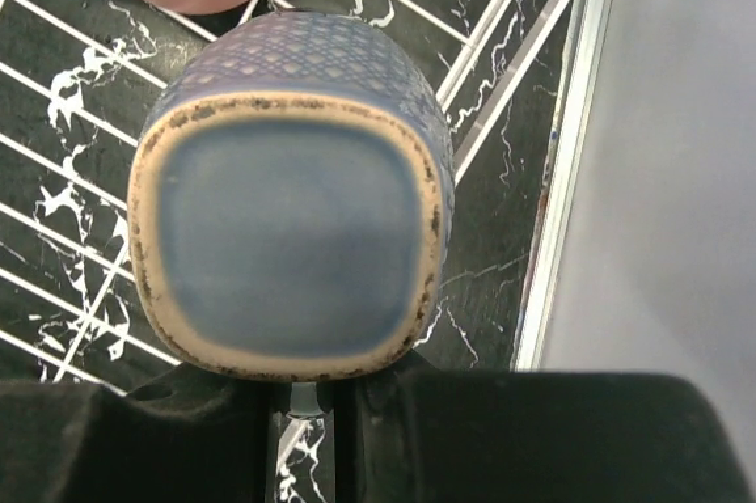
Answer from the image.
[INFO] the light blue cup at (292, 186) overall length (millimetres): 70
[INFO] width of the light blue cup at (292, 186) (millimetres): 50
